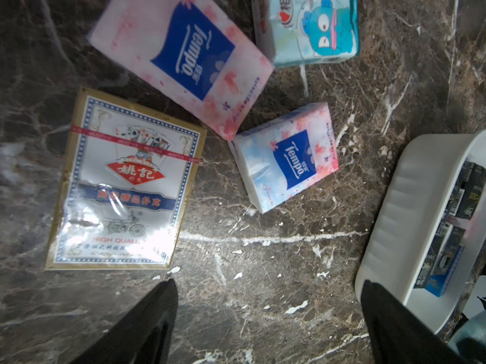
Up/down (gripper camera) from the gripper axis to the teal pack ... up
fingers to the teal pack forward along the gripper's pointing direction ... 0.088 metres
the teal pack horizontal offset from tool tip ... 0.019 metres right
